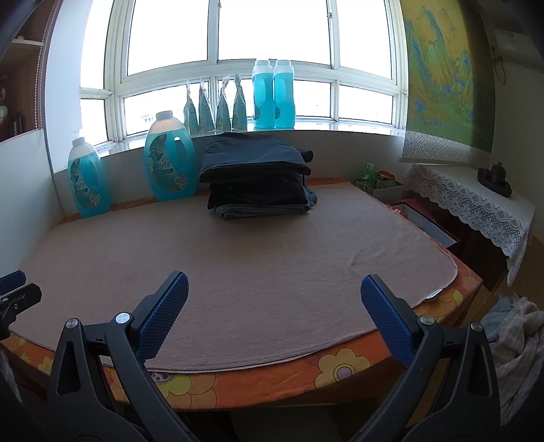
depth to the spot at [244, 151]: 51.3 cm
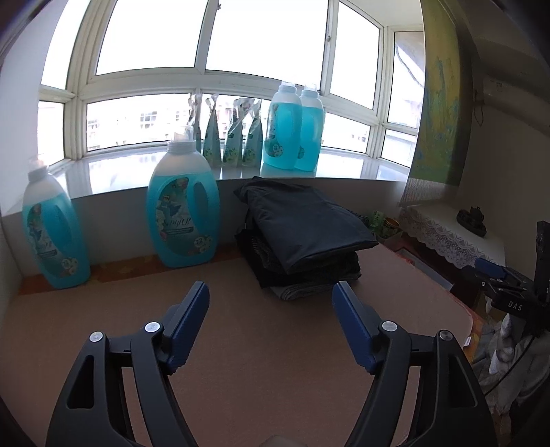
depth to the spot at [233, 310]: 36.8 cm
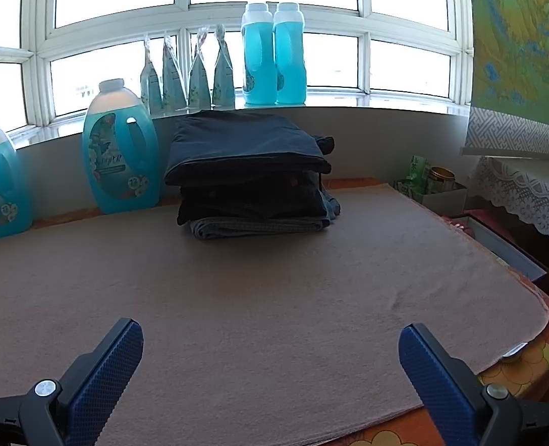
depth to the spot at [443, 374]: 7.3 cm
